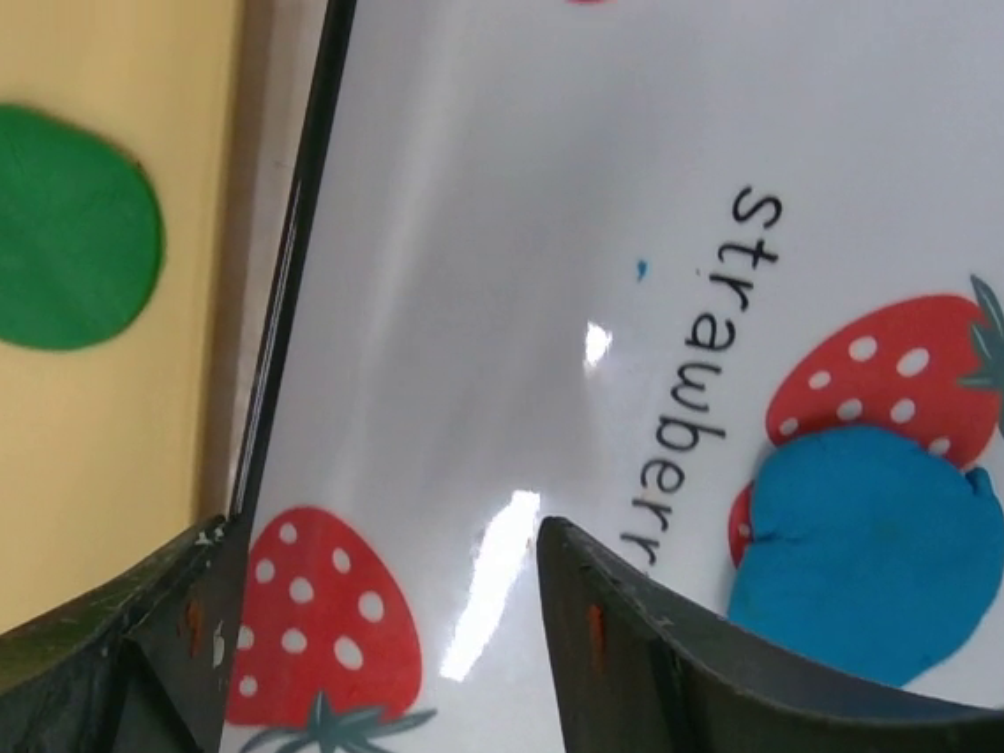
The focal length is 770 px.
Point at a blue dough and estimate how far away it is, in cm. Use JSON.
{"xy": [870, 572], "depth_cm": 19.0}
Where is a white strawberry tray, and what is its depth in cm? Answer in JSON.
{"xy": [710, 230], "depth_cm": 18.0}
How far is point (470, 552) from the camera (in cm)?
20.6
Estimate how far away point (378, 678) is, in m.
0.219
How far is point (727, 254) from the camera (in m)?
0.181
